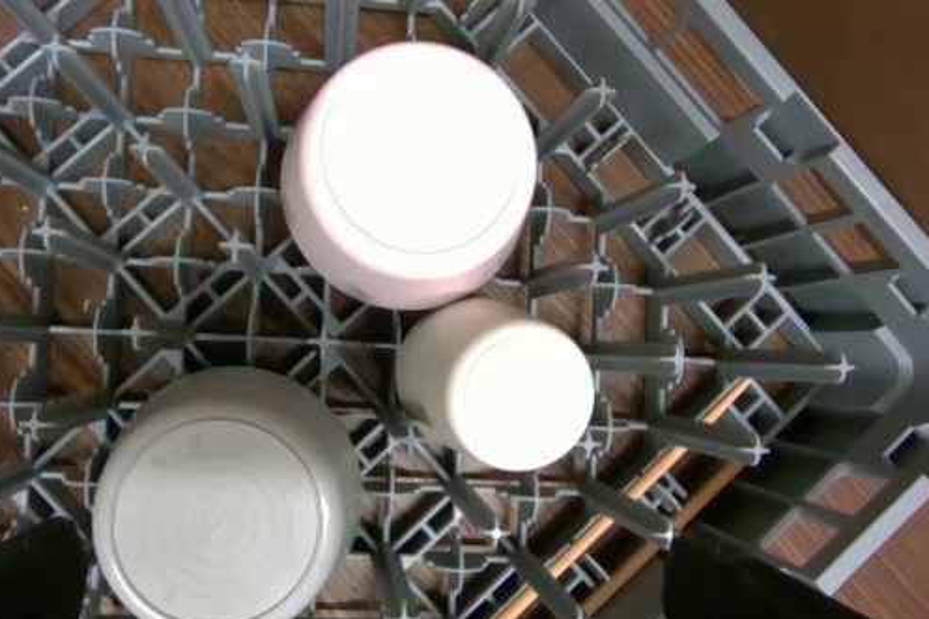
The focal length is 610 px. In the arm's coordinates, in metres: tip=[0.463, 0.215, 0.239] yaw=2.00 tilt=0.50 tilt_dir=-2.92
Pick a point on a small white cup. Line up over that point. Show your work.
Small white cup: at (494, 373)
Where the gripper would land: (331, 428)
Offset right in the image: about 0.057 m
Offset up in the image: about 0.026 m
Image right, in the arm's axes = (cos(yaw), sin(yaw)) = (cos(2.00), sin(2.00)) = (-0.416, 0.909)
Image up, in the arm's axes = (-sin(yaw), cos(yaw)) = (-0.909, -0.416)
Move = offset right * image right + offset up * image up = 0.057 * (-0.416, 0.909) + 0.026 * (-0.909, -0.416) = (-0.047, 0.041) m
New position = tip + move = (0.463, 0.215) + (-0.047, 0.041) = (0.416, 0.256) m
Distance to move = sqrt((-0.047)^2 + 0.041^2) = 0.062 m
Lined up already (within 0.02 m)? 0.062 >= 0.02, so no
